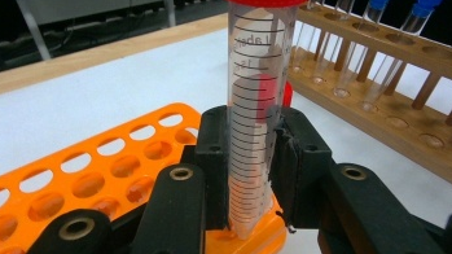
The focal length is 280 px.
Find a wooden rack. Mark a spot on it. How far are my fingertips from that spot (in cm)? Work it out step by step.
Where the fingertips would meet: at (247, 139), depth ≈ 11.4 cm
Wooden rack: at (451, 148), depth ≈ 23.3 cm
Ahead = object depth - fingertip depth = 23.3 - 11.4 = 11.9 cm
Right of the fingertips ≈ 18.0 cm
Down from the fingertips ≈ 1.5 cm
Straight-line distance = √(ahead² + right² + down²) = √(11.9² + 18.0² + 1.5²) = 21.6 cm
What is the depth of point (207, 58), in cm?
37.3
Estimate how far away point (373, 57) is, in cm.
28.8
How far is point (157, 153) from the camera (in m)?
0.184
